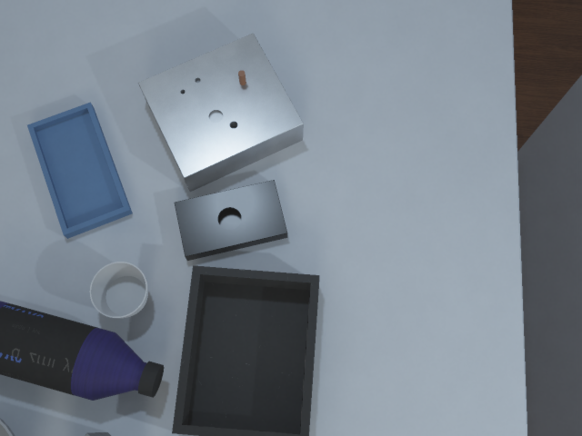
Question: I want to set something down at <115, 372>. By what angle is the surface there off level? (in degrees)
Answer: 30

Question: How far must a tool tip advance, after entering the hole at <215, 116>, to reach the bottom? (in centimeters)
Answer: 0.5

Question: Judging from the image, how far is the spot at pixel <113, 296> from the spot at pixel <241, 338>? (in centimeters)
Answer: 13.3

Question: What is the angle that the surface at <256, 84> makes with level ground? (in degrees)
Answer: 0

